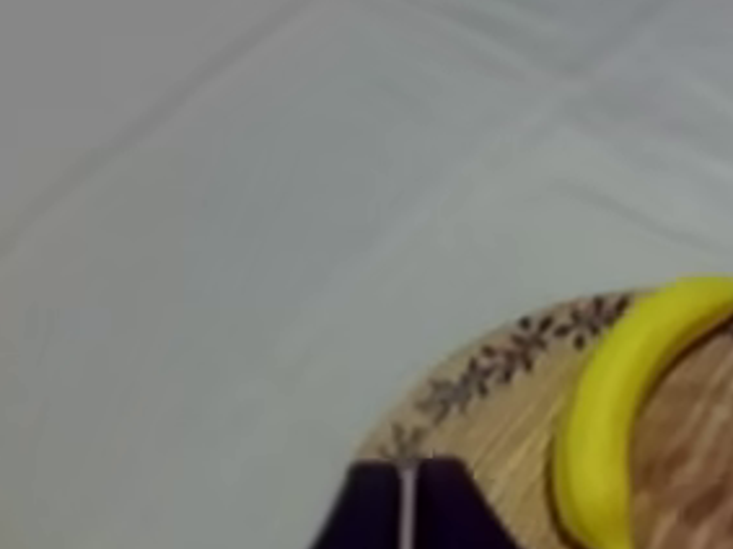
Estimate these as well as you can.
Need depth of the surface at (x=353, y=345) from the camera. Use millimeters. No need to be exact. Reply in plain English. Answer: From the viewpoint of this photo, the surface at (x=353, y=345) is 532 mm away.
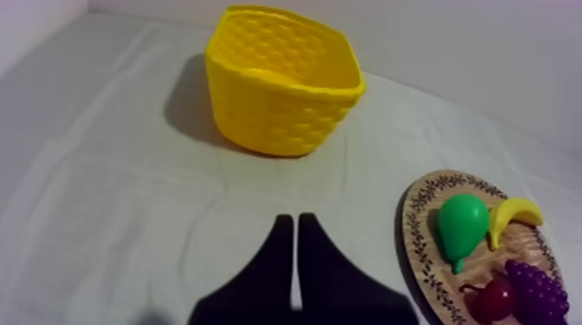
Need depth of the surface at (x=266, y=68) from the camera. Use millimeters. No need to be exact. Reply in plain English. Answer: From the viewpoint of this photo, the surface at (x=266, y=68) is 550 mm away.
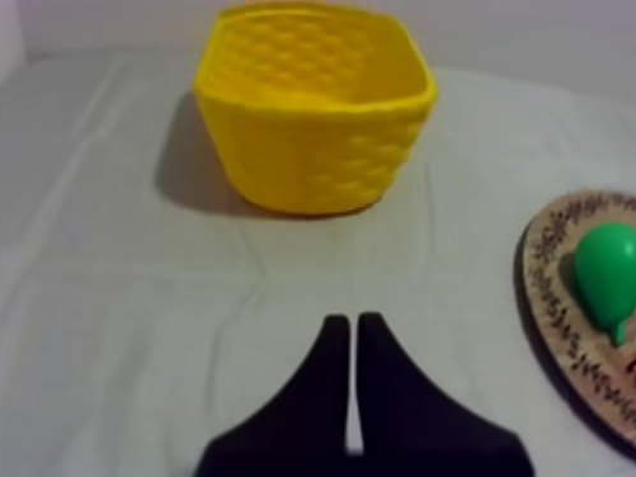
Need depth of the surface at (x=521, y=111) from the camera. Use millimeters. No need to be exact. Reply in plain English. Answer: From the viewpoint of this photo, the surface at (x=521, y=111) is 617 mm away.
